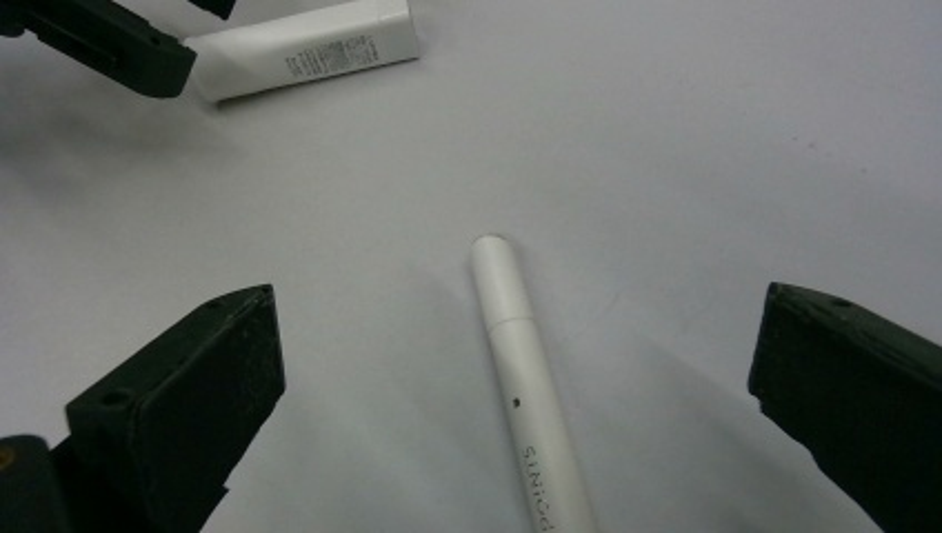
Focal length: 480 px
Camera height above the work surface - 122 millimetres.
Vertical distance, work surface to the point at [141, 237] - 0 millimetres.
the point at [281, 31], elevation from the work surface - 21 millimetres.
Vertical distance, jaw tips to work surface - 22 millimetres.
